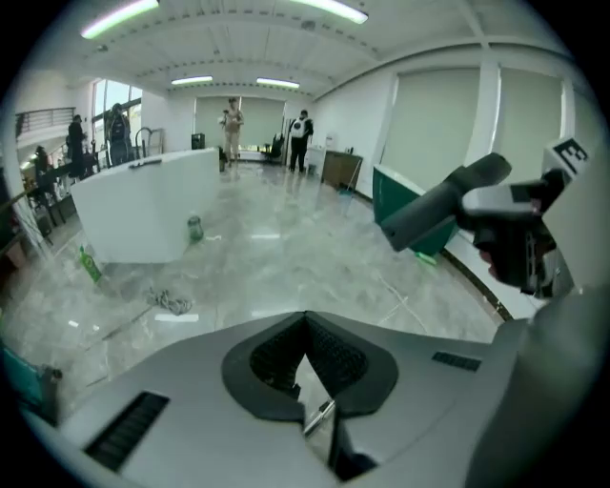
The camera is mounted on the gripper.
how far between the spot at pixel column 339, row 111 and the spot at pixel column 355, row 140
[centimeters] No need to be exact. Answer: 142 cm
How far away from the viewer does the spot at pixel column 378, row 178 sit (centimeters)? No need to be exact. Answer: 159 cm
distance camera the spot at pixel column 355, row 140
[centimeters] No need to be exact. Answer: 296 cm
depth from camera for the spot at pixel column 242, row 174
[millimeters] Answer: 3088 mm
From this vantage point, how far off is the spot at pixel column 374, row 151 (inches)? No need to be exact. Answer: 98 in
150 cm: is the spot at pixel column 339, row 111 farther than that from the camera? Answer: yep
